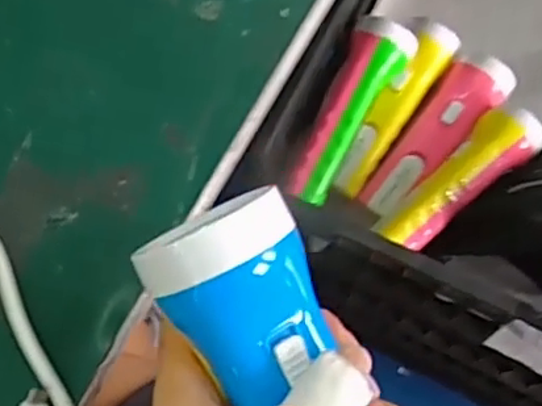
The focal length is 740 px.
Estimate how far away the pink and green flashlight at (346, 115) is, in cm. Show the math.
Opposite edges: (394, 21), (304, 201)
Actual size ≈ 16.3 cm
Apparent size = √((394 − 304)² + (201 − 21)²) = 201 px
Distance from the camera = focal length × actual size / apparent size = 740 × 16.3 / 201 = 60.0 cm
